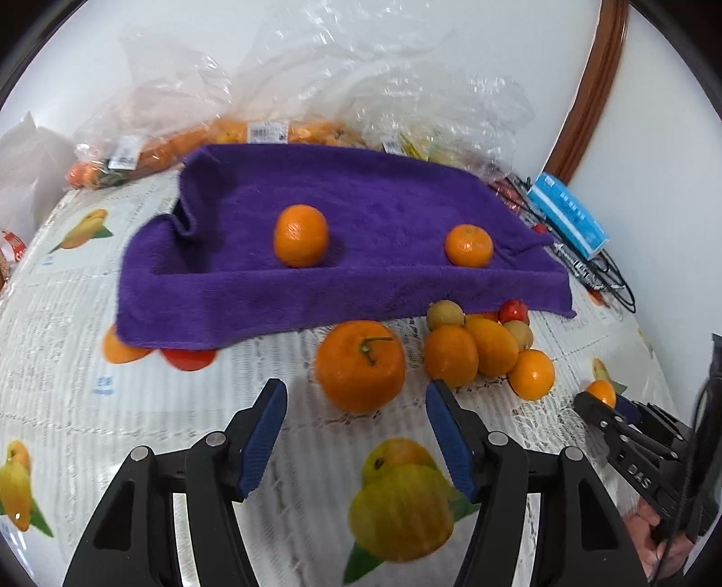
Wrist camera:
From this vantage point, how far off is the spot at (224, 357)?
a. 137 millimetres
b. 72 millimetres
a. 137 millimetres
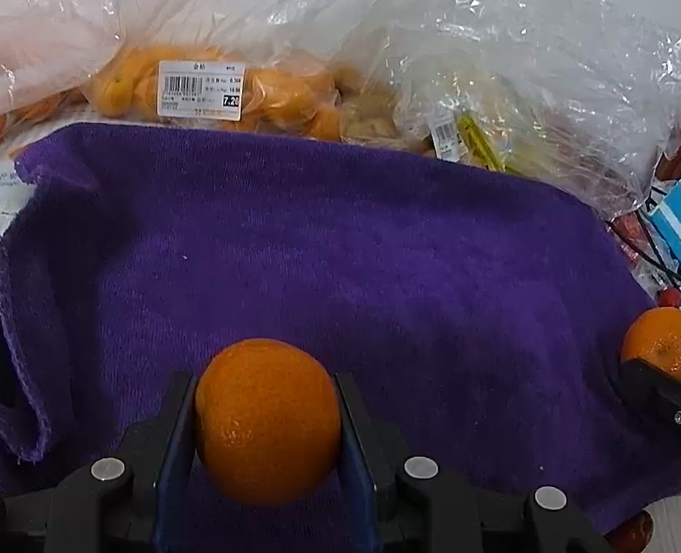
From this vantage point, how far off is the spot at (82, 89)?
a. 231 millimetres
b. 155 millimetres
a. 231 millimetres
